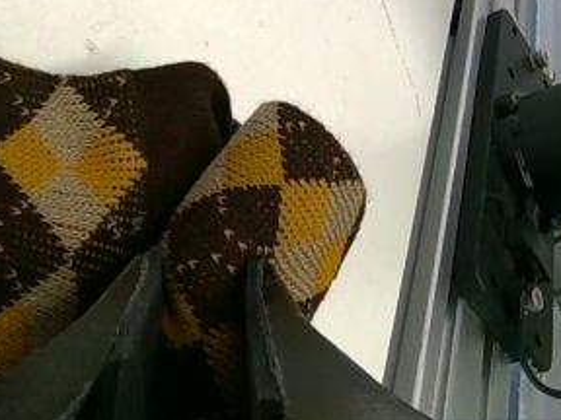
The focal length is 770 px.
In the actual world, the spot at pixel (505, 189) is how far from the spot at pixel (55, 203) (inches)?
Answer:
Roughly 9.6 inches.
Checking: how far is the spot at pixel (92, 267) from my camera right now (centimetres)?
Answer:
Maybe 14.5 centimetres.
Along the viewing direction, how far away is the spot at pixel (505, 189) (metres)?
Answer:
It's 0.342 metres away.
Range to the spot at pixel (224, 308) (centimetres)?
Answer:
Maybe 11.5 centimetres.
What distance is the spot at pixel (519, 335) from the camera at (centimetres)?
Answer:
Its depth is about 31.1 centimetres.
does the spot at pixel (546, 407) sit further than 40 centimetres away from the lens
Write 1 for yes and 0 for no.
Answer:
0
